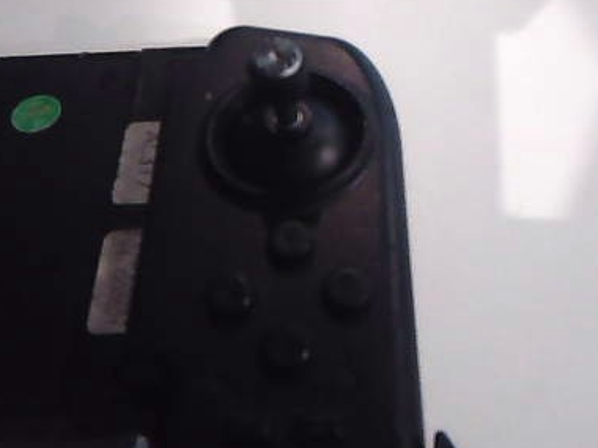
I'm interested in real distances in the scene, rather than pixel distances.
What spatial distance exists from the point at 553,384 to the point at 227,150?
0.078 metres

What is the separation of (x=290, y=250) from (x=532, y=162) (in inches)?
2.95

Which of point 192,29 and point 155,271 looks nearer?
point 155,271

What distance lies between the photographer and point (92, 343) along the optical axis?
0.120 meters

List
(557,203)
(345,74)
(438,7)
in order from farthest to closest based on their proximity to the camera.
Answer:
(438,7), (557,203), (345,74)

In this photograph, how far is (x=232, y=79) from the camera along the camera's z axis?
0.131 meters

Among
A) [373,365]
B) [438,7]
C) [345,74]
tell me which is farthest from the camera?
[438,7]

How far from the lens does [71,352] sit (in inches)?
4.72

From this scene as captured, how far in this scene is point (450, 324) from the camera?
0.147m

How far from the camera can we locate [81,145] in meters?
0.142

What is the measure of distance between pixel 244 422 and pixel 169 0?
0.418 ft

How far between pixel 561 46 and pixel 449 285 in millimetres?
69

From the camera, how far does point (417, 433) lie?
9.8cm

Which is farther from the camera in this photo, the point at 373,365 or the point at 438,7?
the point at 438,7

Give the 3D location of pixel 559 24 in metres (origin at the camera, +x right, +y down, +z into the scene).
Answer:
(0.065, -0.050, 0.173)

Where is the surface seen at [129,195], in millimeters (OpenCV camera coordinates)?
(-31, -5, 134)

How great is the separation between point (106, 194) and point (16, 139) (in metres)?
0.024

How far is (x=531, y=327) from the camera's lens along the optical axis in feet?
0.473

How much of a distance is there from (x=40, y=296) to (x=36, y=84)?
0.162ft

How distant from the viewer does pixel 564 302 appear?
5.72 inches

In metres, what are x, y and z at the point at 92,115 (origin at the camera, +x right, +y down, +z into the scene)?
(-0.041, -0.022, 0.145)

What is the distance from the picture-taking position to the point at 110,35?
0.613ft

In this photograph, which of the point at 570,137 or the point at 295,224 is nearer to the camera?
the point at 295,224
